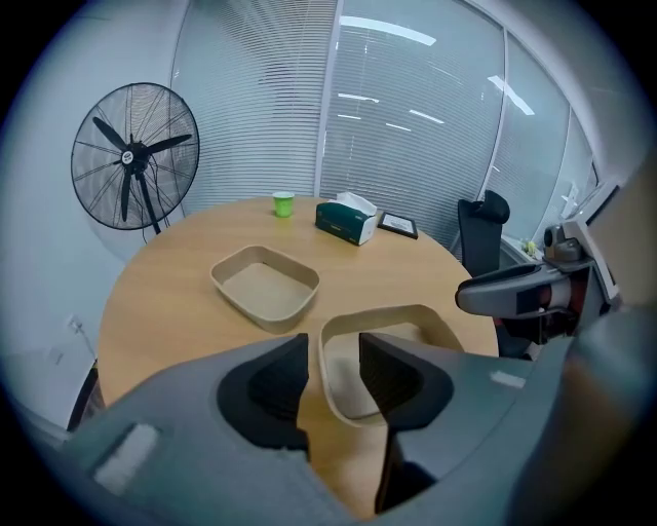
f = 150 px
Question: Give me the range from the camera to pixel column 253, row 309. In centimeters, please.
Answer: roughly 22 centimeters

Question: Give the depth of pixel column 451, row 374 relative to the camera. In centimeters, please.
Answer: roughly 4 centimeters

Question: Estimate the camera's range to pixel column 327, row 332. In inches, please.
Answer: roughly 6 inches

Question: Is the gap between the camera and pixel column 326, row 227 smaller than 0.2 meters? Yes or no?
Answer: no

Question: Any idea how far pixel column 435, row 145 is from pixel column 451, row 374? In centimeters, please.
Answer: roughly 108 centimeters

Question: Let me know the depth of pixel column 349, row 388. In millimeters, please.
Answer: roughly 146 millimeters

